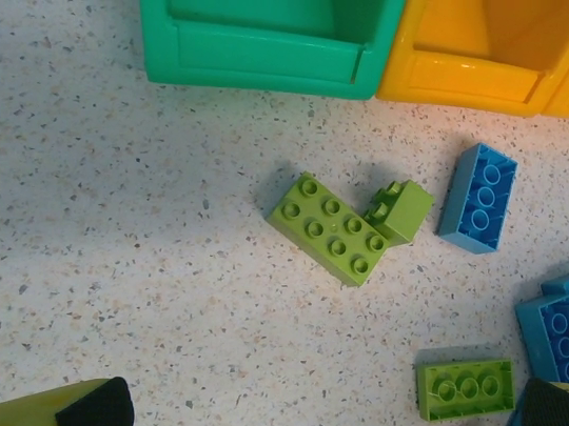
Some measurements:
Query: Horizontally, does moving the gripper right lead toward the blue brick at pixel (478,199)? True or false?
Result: true
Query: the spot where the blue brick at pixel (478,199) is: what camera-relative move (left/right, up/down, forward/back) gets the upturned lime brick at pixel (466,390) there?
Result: 0.8 centimetres right / 11.9 centimetres up / 0.1 centimetres forward
